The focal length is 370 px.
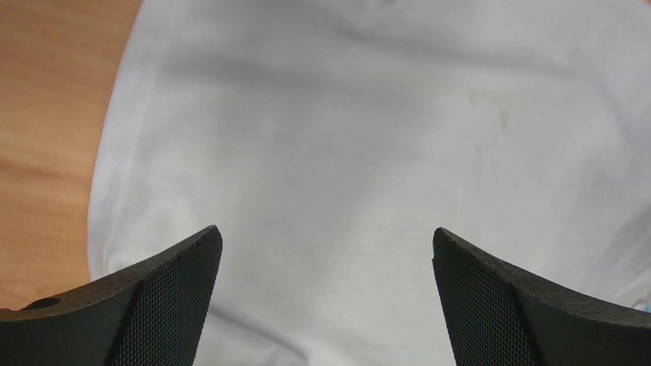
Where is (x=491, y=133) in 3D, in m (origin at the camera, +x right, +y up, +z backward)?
(0.121, 0.036, -0.266)

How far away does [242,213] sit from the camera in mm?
246

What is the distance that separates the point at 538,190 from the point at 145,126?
0.968 feet

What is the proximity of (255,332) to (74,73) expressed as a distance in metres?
0.217

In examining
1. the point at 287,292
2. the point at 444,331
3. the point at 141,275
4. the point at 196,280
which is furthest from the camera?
the point at 444,331

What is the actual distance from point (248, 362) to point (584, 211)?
1.052 ft

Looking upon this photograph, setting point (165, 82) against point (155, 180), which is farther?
point (155, 180)

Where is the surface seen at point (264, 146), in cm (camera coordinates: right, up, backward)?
(-3.8, 2.3, -23.1)

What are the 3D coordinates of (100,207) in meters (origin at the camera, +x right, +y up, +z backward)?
(-0.137, -0.015, -0.223)

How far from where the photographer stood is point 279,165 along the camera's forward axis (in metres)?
0.238

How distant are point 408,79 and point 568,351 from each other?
0.197 meters

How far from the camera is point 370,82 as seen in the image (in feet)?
0.754

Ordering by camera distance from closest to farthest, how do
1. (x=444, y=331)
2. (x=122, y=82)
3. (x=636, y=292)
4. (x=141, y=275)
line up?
1. (x=141, y=275)
2. (x=122, y=82)
3. (x=444, y=331)
4. (x=636, y=292)

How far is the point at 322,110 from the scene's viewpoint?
0.230m

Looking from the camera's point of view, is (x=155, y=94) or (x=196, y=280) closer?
(x=196, y=280)

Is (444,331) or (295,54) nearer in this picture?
(295,54)

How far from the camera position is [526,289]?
84mm

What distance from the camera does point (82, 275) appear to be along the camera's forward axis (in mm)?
238

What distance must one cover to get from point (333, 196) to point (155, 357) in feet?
0.577

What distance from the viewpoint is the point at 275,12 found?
0.660 feet

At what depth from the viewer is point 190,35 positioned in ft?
0.645

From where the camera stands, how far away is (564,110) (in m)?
0.272

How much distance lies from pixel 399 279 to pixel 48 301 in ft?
0.863
